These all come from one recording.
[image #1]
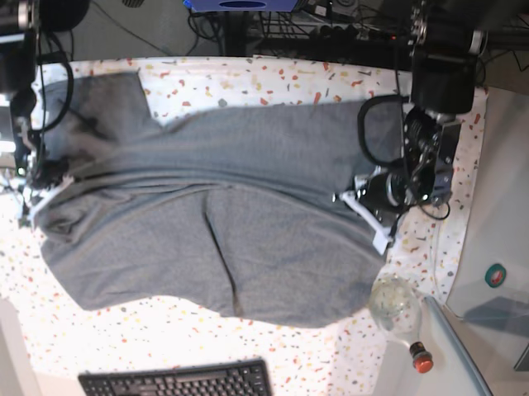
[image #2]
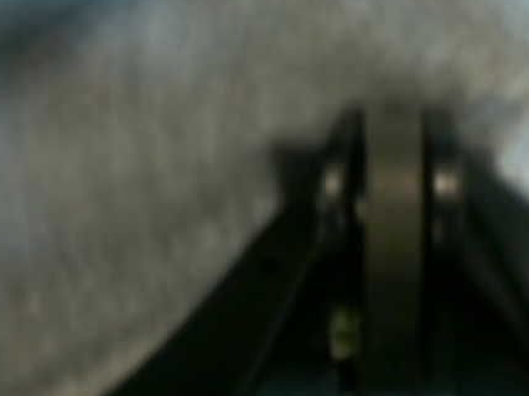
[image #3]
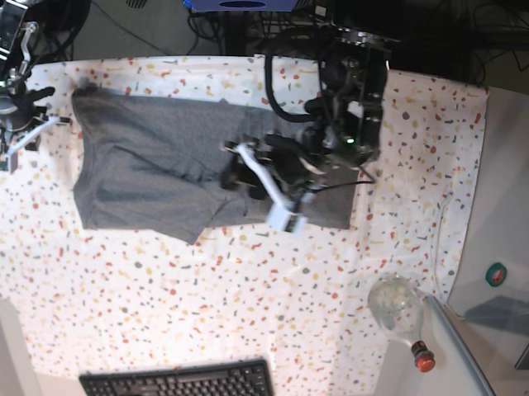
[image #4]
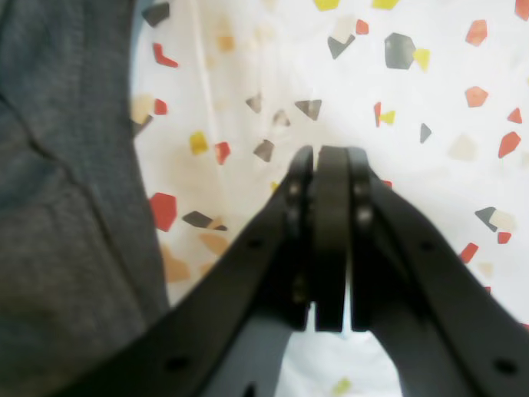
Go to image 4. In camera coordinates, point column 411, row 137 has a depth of 162 millimetres.
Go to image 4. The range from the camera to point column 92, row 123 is 164 millimetres.
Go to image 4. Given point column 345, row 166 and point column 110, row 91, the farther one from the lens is point column 110, row 91.
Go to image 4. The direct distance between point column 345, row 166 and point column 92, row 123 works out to 102 millimetres.
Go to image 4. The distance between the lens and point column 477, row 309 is 63 millimetres.
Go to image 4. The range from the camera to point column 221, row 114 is 166 millimetres.
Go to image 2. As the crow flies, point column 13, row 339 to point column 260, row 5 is 65 millimetres.
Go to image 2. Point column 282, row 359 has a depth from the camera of 74 millimetres.
